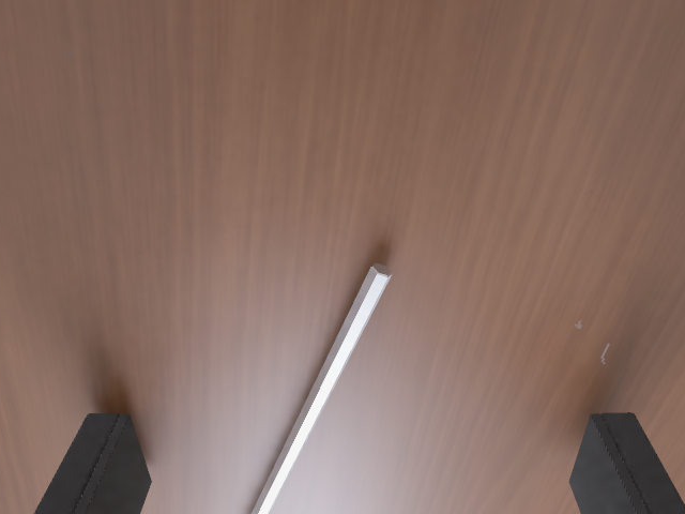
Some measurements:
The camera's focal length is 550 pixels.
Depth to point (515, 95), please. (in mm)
75
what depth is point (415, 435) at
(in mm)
110
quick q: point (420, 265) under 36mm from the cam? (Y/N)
N
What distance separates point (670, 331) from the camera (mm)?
97
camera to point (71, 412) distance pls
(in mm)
106
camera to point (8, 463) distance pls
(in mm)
113
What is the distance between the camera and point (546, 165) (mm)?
80
